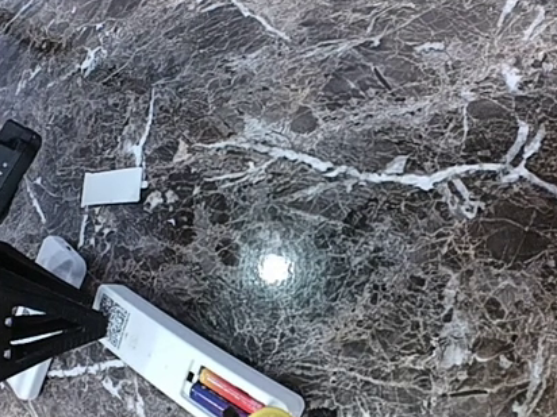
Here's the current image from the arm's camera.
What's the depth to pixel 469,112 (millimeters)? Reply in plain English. The estimated depth of pixel 469,112 from the camera is 212 millimeters.
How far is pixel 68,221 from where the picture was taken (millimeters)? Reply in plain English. The depth of pixel 68,221 is 331 millimeters.
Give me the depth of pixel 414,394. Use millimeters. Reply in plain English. Pixel 414,394 sits 199 millimeters from the camera.
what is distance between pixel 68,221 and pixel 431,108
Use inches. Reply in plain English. As the crow flies, pixel 68,221 to pixel 431,108 is 10.6 inches.
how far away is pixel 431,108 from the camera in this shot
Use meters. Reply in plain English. The camera sees pixel 431,108 at a depth of 0.221 meters.
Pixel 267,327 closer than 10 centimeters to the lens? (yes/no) No.
